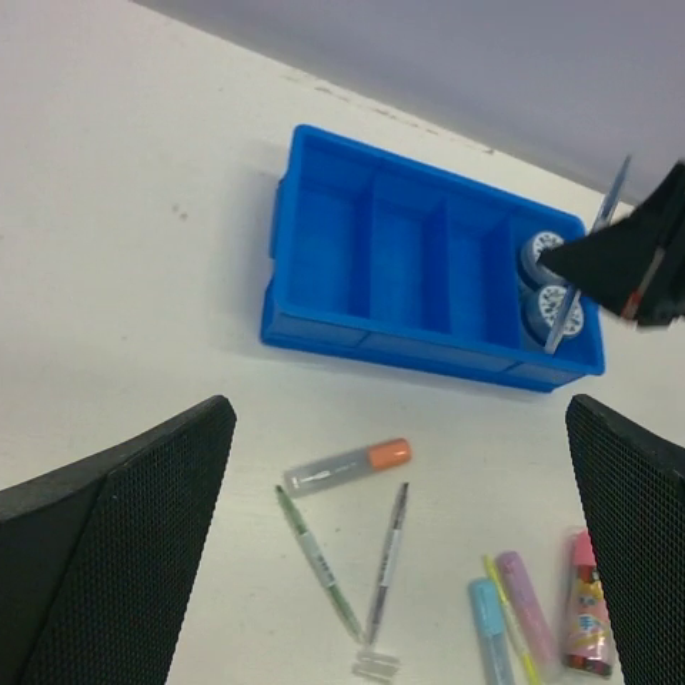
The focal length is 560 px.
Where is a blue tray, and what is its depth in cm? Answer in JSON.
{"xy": [333, 271], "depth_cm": 56.6}
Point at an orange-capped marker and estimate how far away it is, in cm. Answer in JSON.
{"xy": [348, 467], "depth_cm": 49.1}
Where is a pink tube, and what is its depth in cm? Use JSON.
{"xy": [584, 607], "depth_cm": 52.9}
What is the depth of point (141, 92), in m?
0.545
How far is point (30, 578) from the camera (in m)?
0.073
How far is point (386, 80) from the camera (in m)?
0.689
